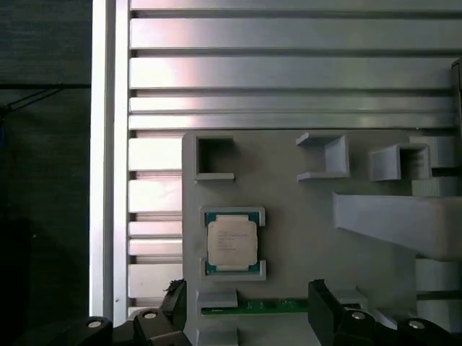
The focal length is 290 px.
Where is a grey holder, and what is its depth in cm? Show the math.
Position in the image: (405, 160)
Edge pixels: (399, 144), (400, 179)
Apparent size = sqrt((400 - 399)^2 + (179 - 144)^2) = 35 px
Physical size: about 2.8 cm
Distance from the camera = focal length * physical size / apparent size = 290 * 2.8 / 35 = 23.2 cm
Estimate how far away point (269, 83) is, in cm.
27.9
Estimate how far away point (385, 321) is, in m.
0.248
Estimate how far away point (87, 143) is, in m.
1.107
